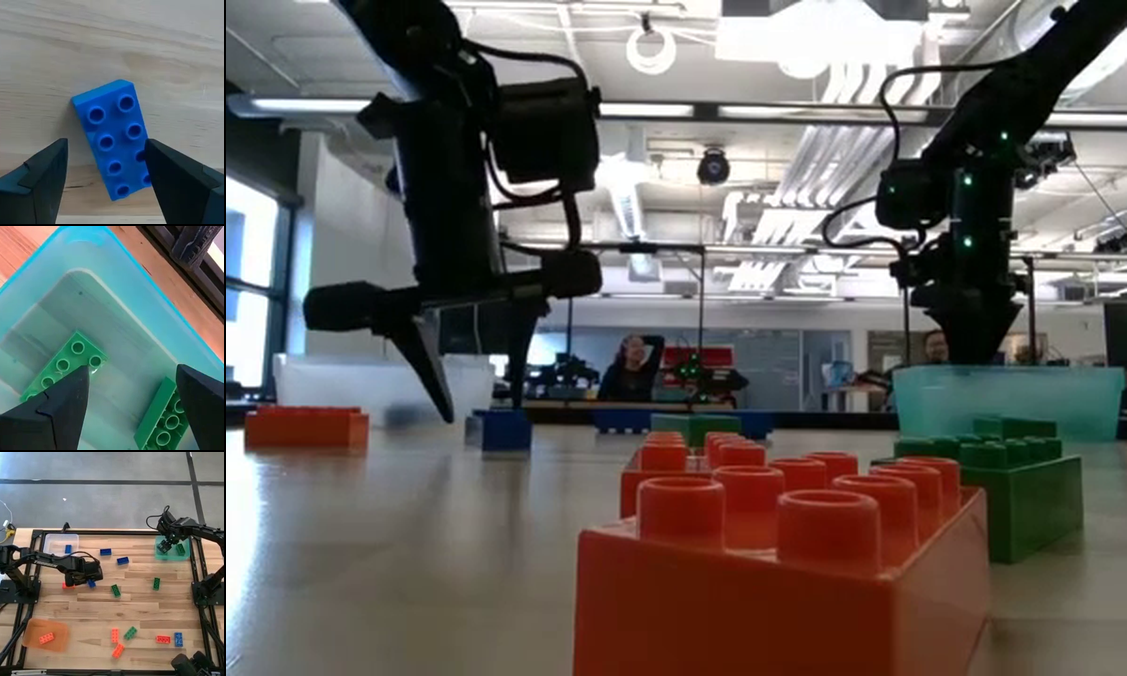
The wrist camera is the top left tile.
With respect to the gripper tips, the lateral displacement of the blue block at pixel (115, 138) is 0.3 centimetres right.
Measured in the wrist cam image, the blue block at pixel (115, 138)'s vertical distance from the end effector's aim line is 0.6 centimetres up.
